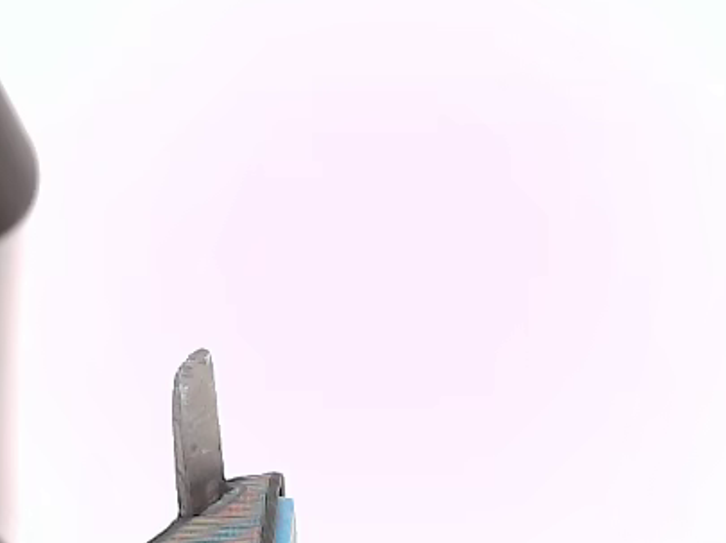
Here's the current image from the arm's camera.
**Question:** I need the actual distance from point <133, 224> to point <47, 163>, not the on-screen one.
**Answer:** 0.034 m

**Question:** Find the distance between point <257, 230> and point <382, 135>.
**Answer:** 0.043 m

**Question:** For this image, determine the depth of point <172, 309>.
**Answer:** 0.316 m

